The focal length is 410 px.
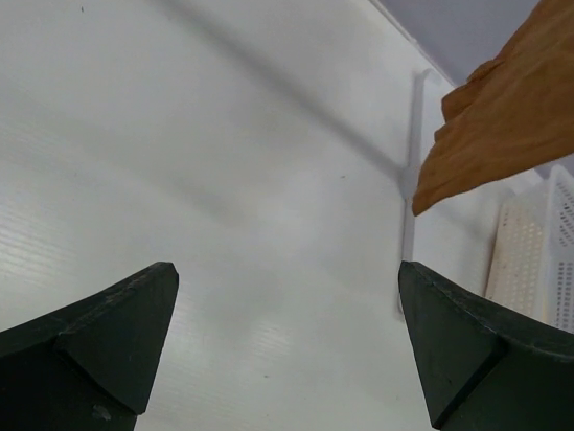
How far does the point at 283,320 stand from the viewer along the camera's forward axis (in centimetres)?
41.3

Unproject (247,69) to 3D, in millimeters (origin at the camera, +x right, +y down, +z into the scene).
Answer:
(-42, -156, 444)

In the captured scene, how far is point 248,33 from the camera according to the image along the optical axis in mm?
453

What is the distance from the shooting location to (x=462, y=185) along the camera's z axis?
0.786 feet

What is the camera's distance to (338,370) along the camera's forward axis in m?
0.439

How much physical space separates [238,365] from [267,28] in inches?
14.35

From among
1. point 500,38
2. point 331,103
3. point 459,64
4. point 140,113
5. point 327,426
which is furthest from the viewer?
point 459,64

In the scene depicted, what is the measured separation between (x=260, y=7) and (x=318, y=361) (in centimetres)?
39.8

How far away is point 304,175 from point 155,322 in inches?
13.61

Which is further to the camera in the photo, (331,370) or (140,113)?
(331,370)

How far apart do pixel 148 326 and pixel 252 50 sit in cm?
39.1

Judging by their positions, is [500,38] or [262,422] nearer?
[262,422]

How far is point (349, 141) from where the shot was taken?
0.513 metres

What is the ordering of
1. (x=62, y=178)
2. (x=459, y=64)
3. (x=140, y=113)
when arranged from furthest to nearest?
(x=459, y=64)
(x=140, y=113)
(x=62, y=178)

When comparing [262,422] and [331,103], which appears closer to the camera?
[262,422]

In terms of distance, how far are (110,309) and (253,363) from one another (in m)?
0.308

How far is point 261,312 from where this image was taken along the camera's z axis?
15.79 inches

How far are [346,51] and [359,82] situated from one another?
0.042m

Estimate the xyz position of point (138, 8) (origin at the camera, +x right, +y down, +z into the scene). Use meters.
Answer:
(-0.138, -0.192, 0.387)

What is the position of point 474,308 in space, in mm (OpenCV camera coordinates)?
(45, 22, 95)

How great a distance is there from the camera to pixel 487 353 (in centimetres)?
8.0

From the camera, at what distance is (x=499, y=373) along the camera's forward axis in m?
0.076

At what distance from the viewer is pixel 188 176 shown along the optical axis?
38.5cm
